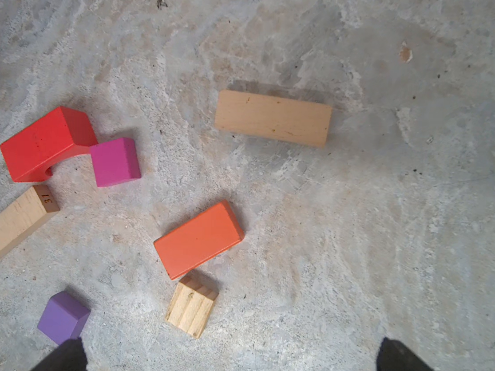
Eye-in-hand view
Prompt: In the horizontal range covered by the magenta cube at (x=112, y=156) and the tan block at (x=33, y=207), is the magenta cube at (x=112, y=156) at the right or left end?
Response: Right.

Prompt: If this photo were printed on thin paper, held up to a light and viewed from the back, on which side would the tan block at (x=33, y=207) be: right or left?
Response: Right.

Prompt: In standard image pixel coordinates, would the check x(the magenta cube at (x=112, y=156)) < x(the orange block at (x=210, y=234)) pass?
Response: Yes.

